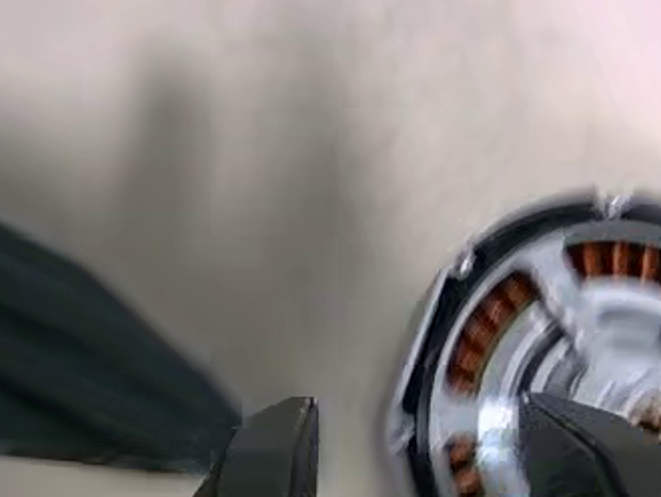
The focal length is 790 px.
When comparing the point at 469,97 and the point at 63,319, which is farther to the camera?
the point at 469,97

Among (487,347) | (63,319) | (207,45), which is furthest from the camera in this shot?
(207,45)

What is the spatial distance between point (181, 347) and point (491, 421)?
0.205ft

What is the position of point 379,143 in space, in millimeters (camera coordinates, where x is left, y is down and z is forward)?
(-11, -23, 183)

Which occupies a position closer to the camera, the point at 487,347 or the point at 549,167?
the point at 487,347

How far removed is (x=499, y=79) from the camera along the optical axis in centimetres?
19.5

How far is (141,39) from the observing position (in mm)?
181

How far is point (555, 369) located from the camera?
14.8 centimetres

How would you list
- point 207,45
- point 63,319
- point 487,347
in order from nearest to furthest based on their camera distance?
point 63,319 < point 487,347 < point 207,45

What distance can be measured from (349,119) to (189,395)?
0.082m

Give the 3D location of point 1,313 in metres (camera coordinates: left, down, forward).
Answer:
(0.048, 0.010, 0.114)

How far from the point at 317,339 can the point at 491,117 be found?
0.228 feet

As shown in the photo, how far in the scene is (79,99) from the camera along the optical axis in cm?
17.3

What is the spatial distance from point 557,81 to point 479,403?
0.092 m

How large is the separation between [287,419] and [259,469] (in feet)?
0.043

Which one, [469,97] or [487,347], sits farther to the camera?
[469,97]

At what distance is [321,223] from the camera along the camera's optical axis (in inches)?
6.85

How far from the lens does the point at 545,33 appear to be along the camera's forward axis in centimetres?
20.2

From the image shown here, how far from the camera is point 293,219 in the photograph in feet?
0.568

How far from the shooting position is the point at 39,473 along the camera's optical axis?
144 millimetres

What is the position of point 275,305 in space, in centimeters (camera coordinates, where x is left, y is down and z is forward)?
(1.1, 1.2, 16.5)

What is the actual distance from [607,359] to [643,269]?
2.2 centimetres

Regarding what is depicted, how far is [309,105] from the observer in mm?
183
